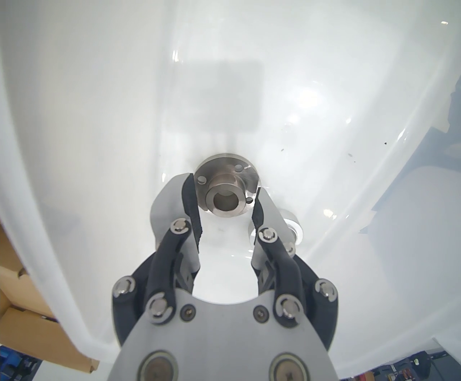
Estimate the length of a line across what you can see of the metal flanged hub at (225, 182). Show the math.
Actual size ≈ 4.8 cm
Endpoints: (212, 213), (237, 155)
Size in pixels = sqrt((237 - 212)^2 + (213 - 155)^2) = 63 px
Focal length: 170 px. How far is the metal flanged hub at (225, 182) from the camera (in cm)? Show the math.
Distance = focal length * actual size / size in pixels = 170 * 4.8 / 63 = 13.0 cm
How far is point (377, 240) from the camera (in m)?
0.17
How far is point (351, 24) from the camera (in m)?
0.09
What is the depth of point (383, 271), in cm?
20.5
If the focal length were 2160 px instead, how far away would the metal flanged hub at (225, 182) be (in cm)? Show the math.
Distance = focal length * actual size / size in pixels = 2160 * 4.8 / 63 = 164.6 cm
